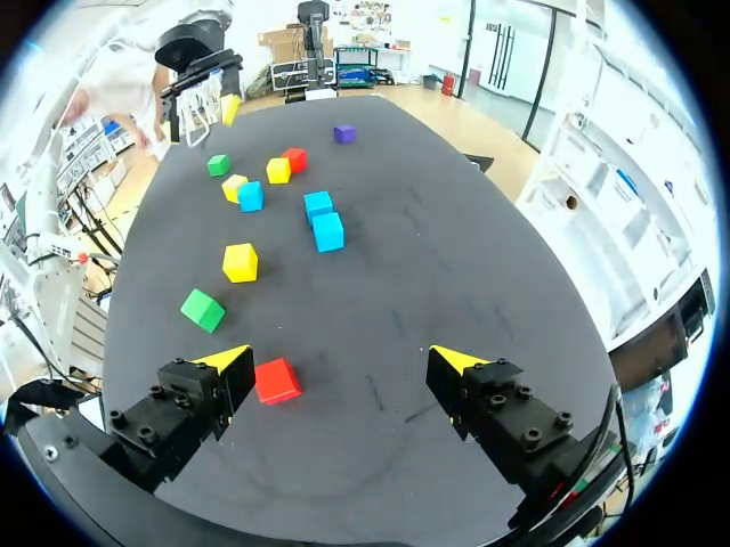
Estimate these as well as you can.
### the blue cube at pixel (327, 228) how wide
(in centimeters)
3.2 centimeters

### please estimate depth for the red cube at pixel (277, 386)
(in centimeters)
16.3 centimeters

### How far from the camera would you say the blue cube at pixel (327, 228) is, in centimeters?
25.7 centimeters

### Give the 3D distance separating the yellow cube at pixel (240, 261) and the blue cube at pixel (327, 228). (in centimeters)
10.0 centimeters

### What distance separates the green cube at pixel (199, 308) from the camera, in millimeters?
198 millimeters

